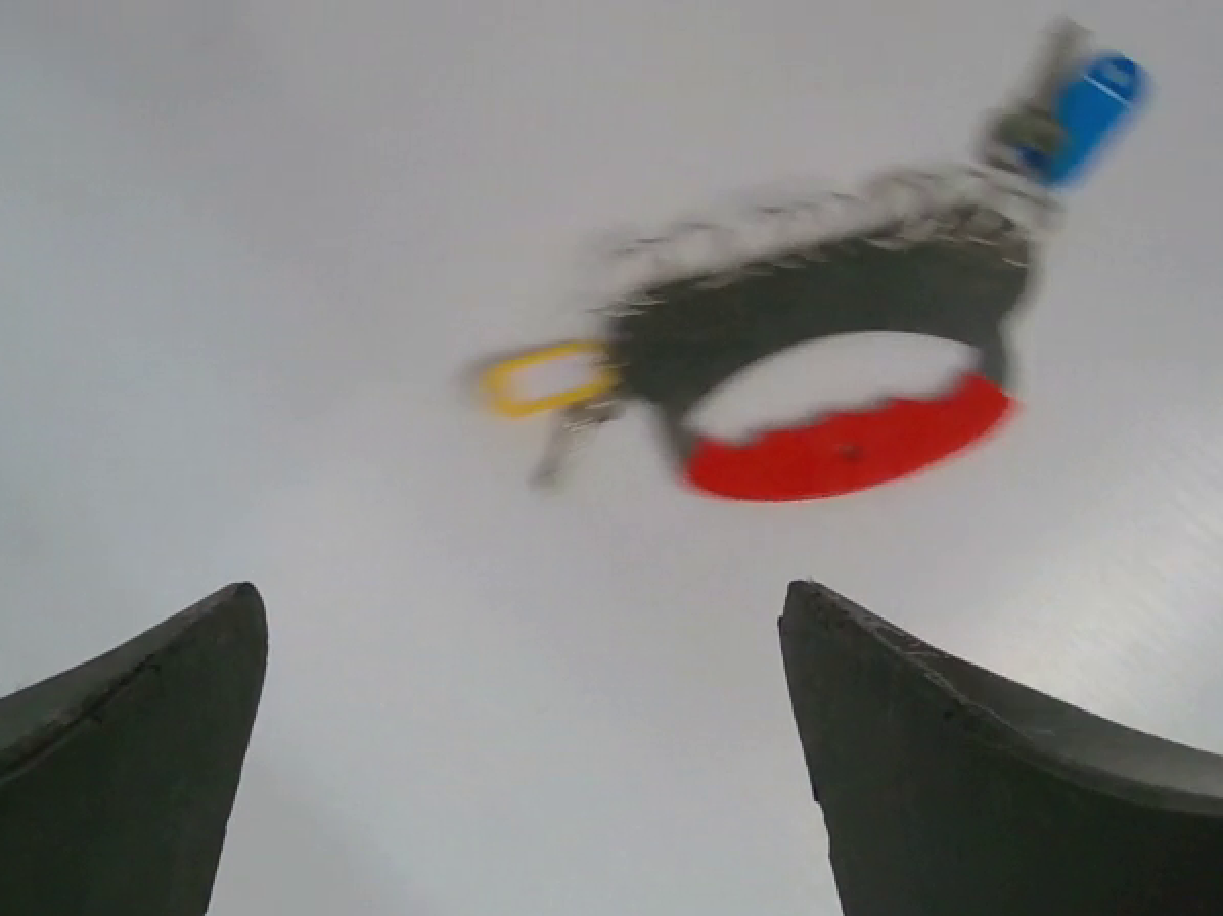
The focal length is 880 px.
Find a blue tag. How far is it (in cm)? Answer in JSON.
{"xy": [1103, 97], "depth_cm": 29.6}
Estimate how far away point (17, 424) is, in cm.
36.8
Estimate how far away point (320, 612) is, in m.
0.355
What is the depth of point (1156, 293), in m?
0.299
